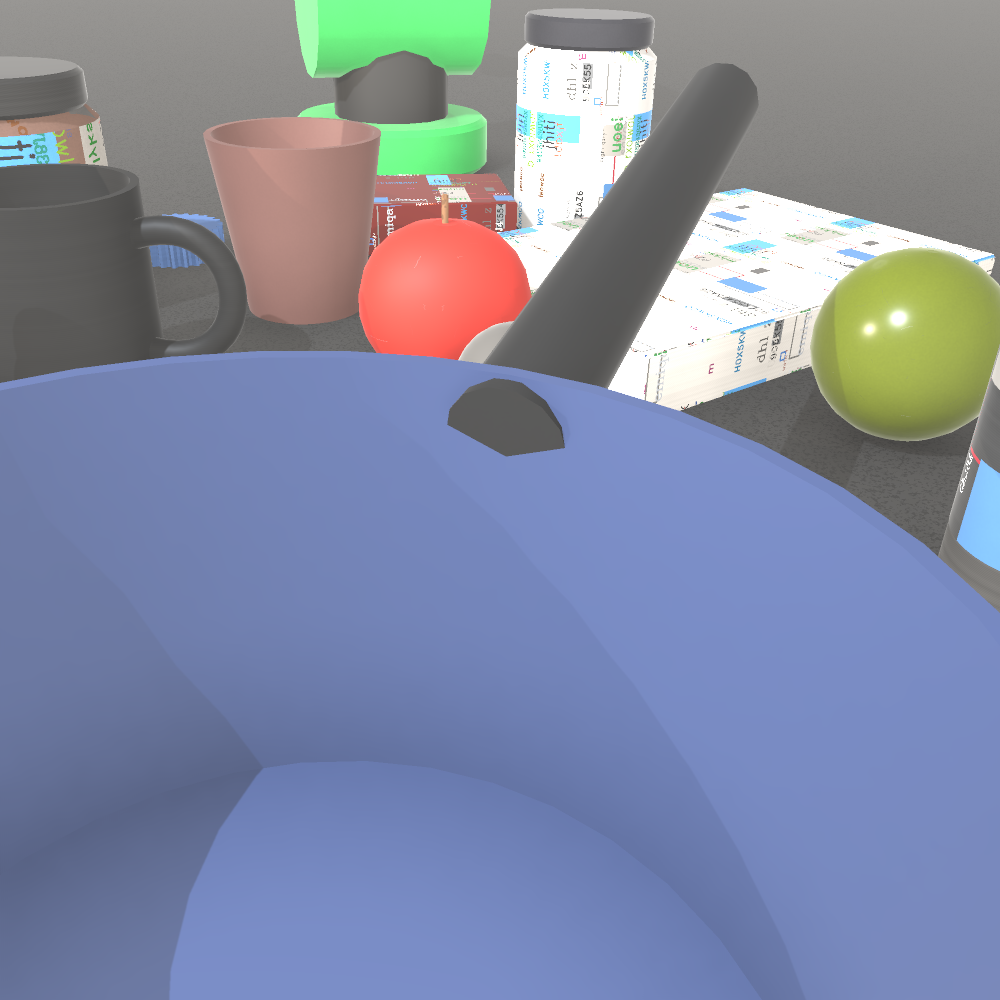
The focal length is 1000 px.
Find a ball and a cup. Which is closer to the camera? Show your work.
Ball: at (908, 343), depth ≈ 31.9 cm
Cup: at (298, 211), depth ≈ 41.5 cm
Compare the depths: 31.9 < 41.5
Answer: ball
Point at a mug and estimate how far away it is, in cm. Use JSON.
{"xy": [95, 272], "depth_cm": 33.2}
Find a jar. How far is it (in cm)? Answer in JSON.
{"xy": [579, 108], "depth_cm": 52.0}
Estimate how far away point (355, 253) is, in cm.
44.2
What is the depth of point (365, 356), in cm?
16.9
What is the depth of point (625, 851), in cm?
19.3
